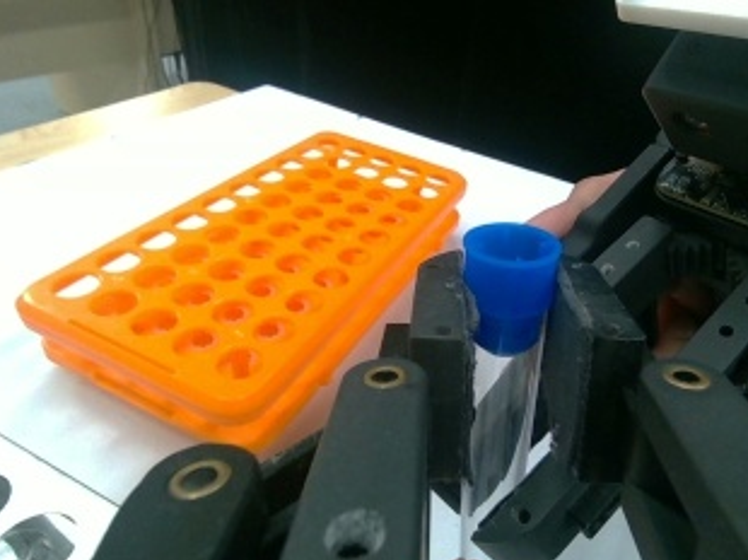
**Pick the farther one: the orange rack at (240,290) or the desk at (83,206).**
The desk.

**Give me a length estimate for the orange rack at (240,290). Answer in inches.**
About 8.9 inches.

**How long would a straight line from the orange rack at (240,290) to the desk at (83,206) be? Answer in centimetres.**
About 20.4 centimetres.

